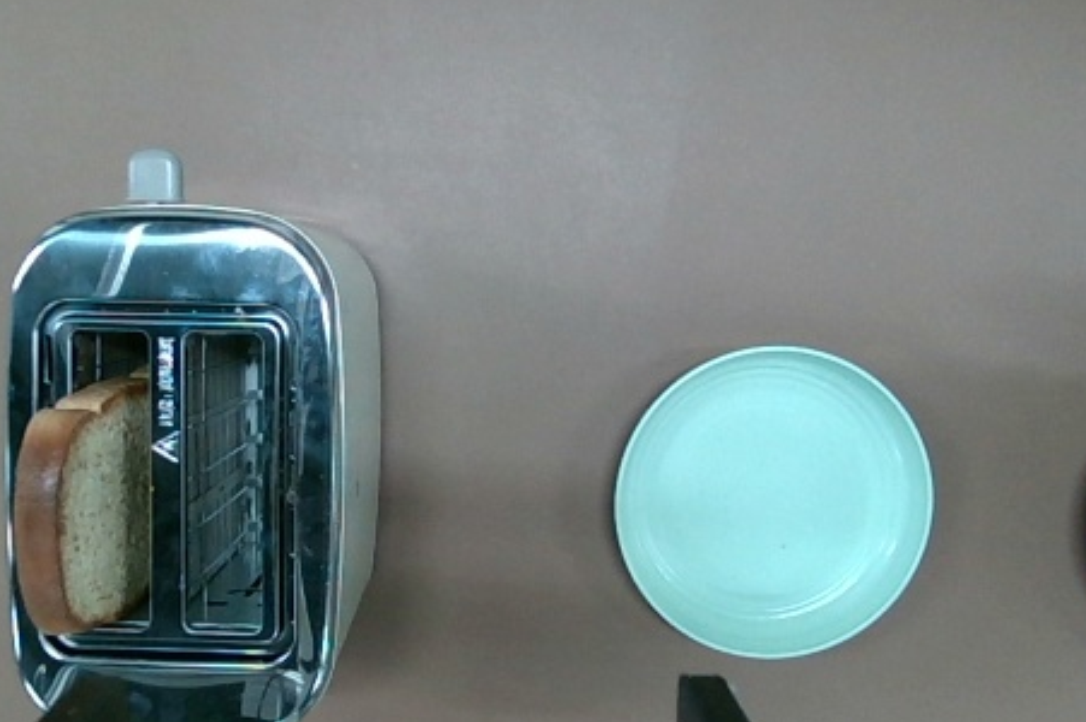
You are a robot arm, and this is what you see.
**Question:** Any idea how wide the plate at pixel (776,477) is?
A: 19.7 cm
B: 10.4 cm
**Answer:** A

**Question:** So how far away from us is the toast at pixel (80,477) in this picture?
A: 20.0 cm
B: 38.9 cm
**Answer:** B

